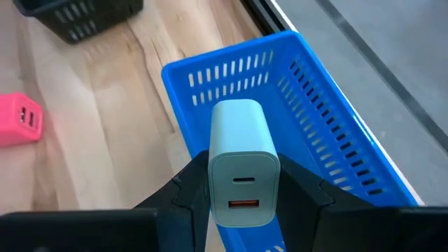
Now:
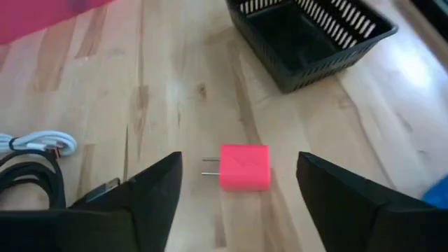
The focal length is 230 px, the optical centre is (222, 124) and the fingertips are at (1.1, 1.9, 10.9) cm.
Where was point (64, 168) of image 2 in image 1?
out of view
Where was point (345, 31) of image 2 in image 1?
out of view
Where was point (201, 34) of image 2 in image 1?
out of view
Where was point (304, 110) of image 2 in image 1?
[93, 59]
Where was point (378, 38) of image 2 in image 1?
out of view
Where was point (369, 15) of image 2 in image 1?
out of view
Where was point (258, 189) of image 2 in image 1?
[22, 140]
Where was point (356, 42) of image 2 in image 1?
out of view
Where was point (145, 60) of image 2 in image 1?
out of view
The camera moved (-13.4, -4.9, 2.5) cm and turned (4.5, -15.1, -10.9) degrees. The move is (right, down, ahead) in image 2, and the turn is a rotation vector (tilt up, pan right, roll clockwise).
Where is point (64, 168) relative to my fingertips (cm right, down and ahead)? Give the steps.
Match in image 1: out of view, so can't triangulate
Estimated depth ≈ 22.2 cm
Right of the camera ≈ -15.4 cm
Down from the camera ≈ 4.3 cm
From the fingertips = (right, down, depth) − fingertips = (-15.4, 4.3, 22.2) − (1.1, 1.9, 10.9) = (-16.5, 2.4, 11.3) cm
Between the fingers? no
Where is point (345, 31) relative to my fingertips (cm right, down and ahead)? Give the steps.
Match in image 1: out of view, so can't triangulate
Estimated depth ≈ 24.1 cm
Right of the camera ≈ 13.1 cm
Down from the camera ≈ -9.8 cm
From the fingertips = (right, down, depth) − fingertips = (13.1, -9.8, 24.1) − (1.1, 1.9, 10.9) = (12.0, -11.7, 13.2) cm
Between the fingers? no
